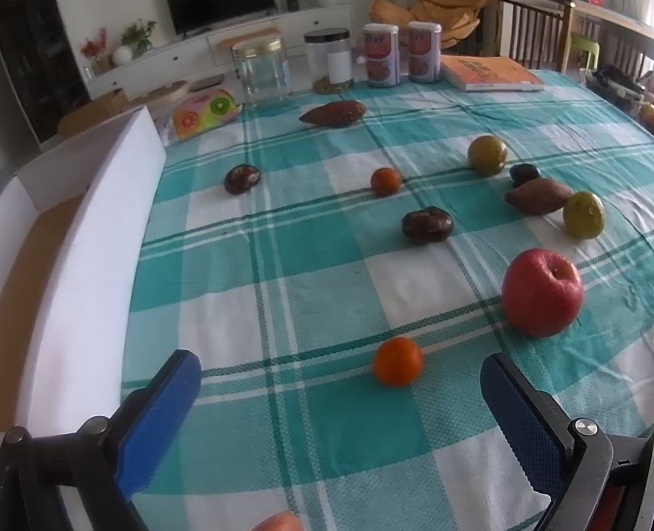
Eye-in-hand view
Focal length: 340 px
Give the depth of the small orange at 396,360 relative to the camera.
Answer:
0.215 m
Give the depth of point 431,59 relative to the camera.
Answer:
0.527 m
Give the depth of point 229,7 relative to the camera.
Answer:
2.065 m
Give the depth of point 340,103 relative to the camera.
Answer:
0.450 m
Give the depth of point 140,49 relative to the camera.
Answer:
2.084 m
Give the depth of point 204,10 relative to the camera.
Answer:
2.030 m
